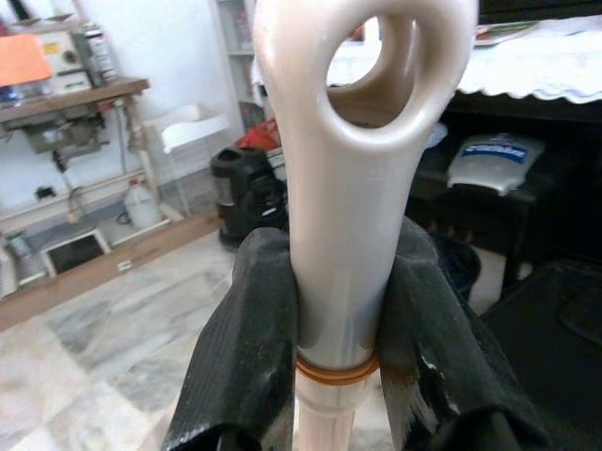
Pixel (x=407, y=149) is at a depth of 62 millimetres.
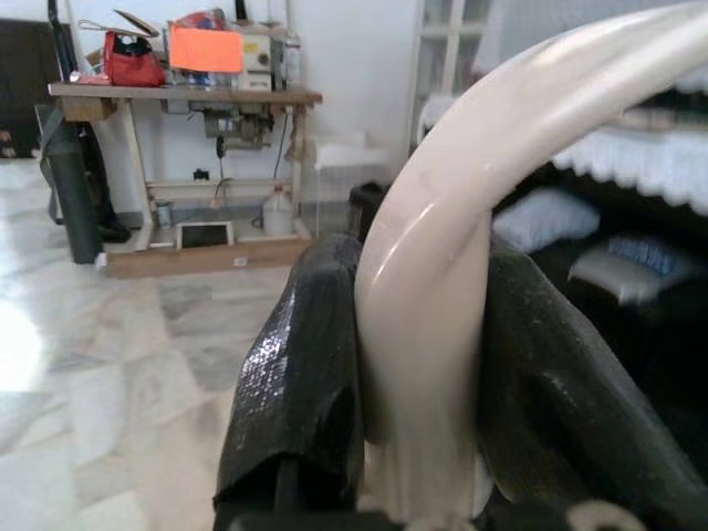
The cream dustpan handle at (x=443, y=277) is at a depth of 59 millimetres.
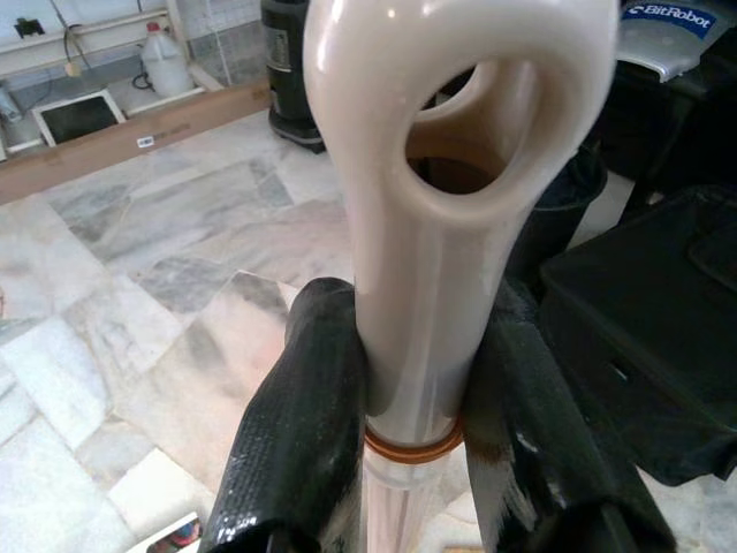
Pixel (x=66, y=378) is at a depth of 983 millimetres.
